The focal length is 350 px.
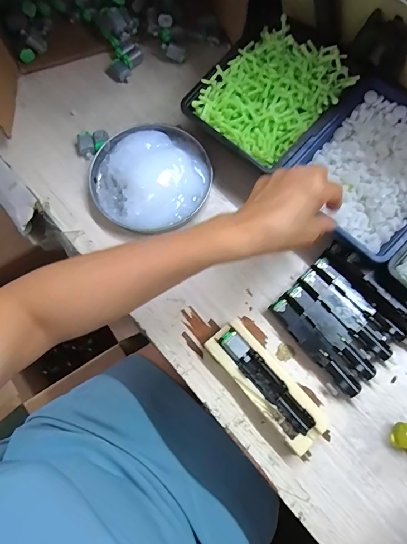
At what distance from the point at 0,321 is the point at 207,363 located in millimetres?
203

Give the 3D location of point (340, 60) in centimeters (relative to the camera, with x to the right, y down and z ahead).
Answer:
(15.3, -23.7, 39.4)

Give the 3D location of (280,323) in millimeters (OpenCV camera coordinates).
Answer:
(85, 57, 388)

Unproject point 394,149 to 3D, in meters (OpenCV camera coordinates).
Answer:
(0.206, -0.131, 0.380)

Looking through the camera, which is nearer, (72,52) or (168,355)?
(168,355)

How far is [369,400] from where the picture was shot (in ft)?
1.20

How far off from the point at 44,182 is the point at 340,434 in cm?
44.5

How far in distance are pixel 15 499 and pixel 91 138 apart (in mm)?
388

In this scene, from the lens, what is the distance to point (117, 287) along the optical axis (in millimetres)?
289

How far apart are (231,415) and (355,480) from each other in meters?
0.14

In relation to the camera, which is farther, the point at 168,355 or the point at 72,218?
the point at 72,218

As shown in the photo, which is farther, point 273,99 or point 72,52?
point 72,52

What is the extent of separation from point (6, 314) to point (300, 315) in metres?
0.27

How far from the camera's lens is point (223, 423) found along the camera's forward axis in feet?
1.19

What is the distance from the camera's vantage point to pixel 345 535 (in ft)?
1.09

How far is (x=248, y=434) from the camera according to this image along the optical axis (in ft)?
1.17

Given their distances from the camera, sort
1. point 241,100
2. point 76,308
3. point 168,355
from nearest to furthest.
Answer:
point 76,308, point 168,355, point 241,100

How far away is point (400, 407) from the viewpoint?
1.190 feet

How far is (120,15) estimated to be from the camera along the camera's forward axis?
0.46 metres

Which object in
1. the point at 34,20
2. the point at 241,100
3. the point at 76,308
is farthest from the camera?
the point at 34,20

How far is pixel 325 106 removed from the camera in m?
0.40

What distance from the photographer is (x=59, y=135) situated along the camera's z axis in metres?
0.46

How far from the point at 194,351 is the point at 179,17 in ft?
1.57
